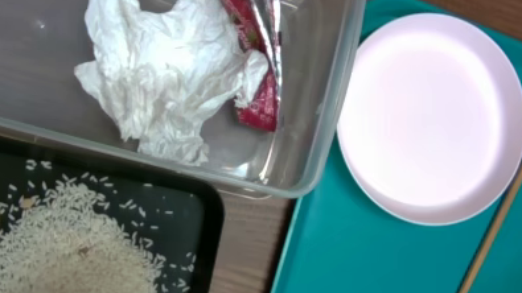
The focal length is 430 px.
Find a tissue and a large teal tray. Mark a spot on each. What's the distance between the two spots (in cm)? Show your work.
Tissue: pixel (173, 67), depth ≈ 32.9 cm
Large teal tray: pixel (373, 268), depth ≈ 39.1 cm
Difference in the image plane ≈ 23.9 cm
Depth difference = 39.1 - 32.9 = 6.2 cm
Total distance = √(difference in the image plane² + depth difference²) = √(23.9² + 6.2²) = 24.7 cm
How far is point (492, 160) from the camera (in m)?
0.401
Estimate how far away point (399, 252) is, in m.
0.395
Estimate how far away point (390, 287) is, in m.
0.394
